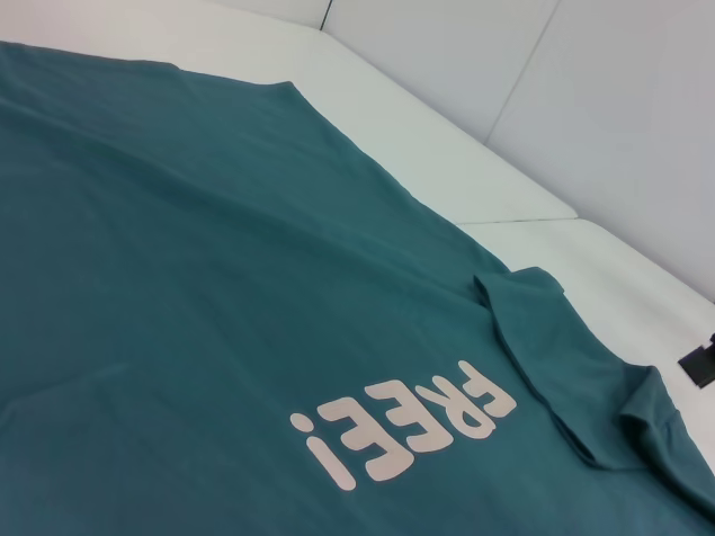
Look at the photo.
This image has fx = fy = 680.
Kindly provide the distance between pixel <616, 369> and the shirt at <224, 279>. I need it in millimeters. It comes to 305 mm.
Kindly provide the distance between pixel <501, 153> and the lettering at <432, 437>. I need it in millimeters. It comes to 691 mm.
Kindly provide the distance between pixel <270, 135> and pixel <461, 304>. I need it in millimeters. It comes to 269 mm.
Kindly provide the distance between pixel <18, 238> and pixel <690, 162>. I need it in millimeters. It comes to 754 mm.
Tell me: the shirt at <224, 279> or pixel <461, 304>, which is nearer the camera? The shirt at <224, 279>.
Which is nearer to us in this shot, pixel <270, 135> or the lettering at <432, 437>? The lettering at <432, 437> is closer.
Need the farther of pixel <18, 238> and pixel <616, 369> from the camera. I think pixel <616, 369>.
